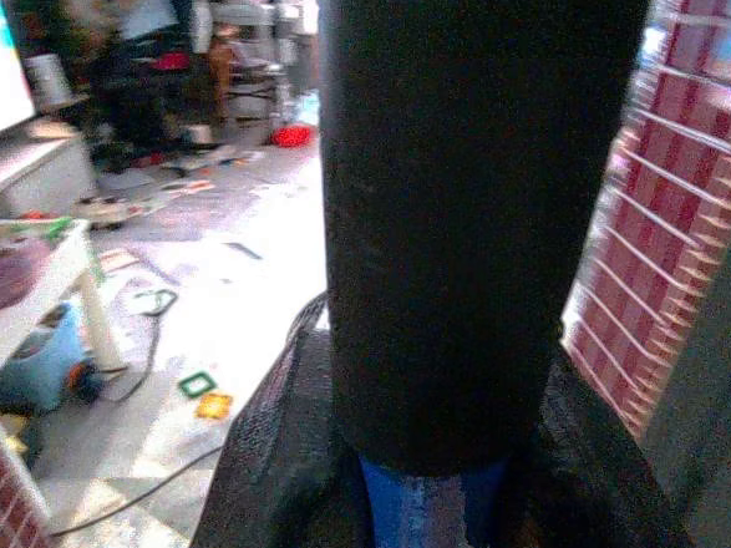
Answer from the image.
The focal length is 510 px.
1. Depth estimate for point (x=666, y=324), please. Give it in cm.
Approximately 54.4 cm.
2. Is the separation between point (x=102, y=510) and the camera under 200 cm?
Yes.
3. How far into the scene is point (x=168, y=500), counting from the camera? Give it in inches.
Approximately 38.2 in.
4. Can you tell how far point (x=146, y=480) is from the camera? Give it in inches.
Approximately 39.6 in.
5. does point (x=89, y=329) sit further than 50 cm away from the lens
Yes.
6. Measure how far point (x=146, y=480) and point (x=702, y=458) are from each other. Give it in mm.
Approximately 950 mm.
